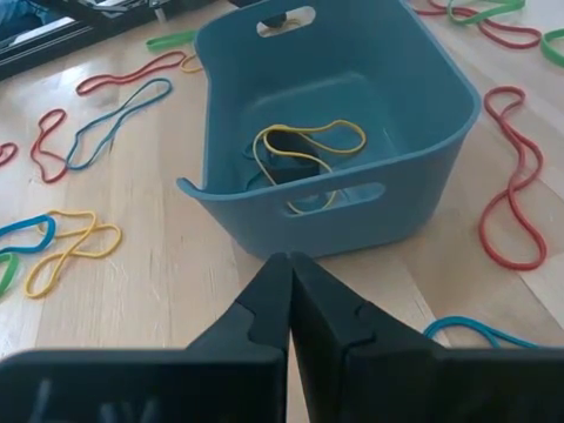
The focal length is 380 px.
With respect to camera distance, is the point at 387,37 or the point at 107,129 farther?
the point at 107,129

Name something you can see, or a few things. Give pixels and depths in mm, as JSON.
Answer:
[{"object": "bin", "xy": [415, 141], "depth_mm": 245}]

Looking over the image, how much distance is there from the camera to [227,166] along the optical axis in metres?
0.27

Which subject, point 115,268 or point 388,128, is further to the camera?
point 388,128

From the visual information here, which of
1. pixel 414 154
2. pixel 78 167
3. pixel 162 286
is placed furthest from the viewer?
pixel 78 167

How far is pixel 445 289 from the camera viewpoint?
200 millimetres

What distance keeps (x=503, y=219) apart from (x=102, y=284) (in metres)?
0.25

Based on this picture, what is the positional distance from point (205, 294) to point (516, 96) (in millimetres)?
255

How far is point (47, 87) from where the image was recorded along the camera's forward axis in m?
0.50

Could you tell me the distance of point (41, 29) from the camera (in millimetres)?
598

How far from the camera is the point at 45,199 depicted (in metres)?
0.33

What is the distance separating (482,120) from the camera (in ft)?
0.90

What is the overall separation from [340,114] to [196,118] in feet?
0.46

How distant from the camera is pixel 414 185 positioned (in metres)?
0.17

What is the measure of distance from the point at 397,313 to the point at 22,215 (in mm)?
320

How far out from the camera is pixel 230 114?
30.8 centimetres

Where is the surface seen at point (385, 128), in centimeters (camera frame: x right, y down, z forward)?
(7.5, -6.0, 28.1)

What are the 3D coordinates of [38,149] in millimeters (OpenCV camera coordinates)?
(-265, -67, 394)
